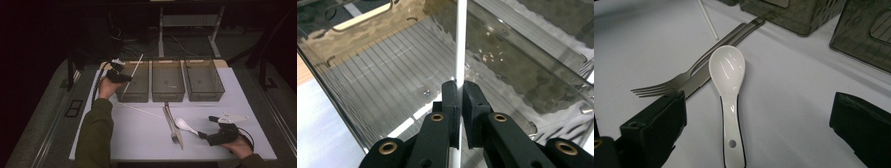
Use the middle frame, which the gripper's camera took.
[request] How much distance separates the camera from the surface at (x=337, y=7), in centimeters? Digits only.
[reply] 18.2
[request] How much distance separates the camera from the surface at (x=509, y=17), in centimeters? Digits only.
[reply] 28.6
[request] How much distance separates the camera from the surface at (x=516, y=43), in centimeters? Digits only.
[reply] 16.4
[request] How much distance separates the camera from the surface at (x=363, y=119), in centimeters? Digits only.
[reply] 17.4
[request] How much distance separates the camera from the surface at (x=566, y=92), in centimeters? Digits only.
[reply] 16.4
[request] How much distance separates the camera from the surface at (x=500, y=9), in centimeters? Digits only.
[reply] 29.4
